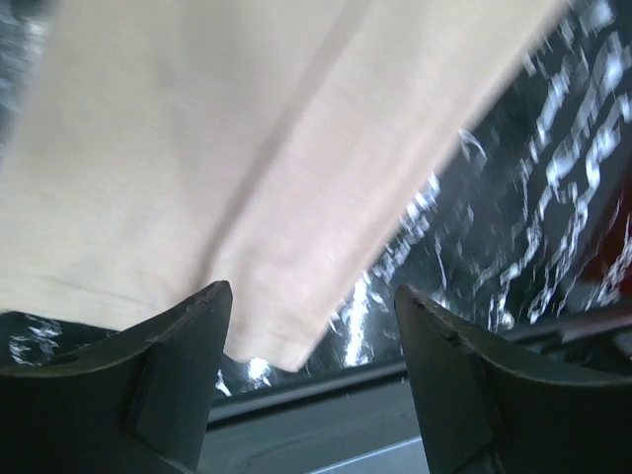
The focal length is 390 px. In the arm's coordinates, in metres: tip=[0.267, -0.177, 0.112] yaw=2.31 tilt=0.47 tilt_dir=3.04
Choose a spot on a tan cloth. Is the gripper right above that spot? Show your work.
Tan cloth: at (249, 143)
Going straight down, the gripper lands at: (256, 189)
Error right in the picture ~ -0.001 m
Error up in the picture ~ 0.028 m
Picture right, in the arm's axes = (cos(yaw), sin(yaw)) = (cos(2.31), sin(2.31)) = (-0.674, 0.739)
Picture up, in the arm's axes = (-sin(yaw), cos(yaw)) = (-0.739, -0.674)
Move = error right * picture right + error up * picture up = -0.001 * (-0.674, 0.739) + 0.028 * (-0.739, -0.674) = (-0.020, -0.020) m
Target = tip + move = (0.267, -0.177) + (-0.020, -0.020) = (0.247, -0.197) m
Length of the move = sqrt((-0.020)**2 + (-0.020)**2) = 0.028 m
Lined up (within 0.02 m)? 0.028 >= 0.02, so no
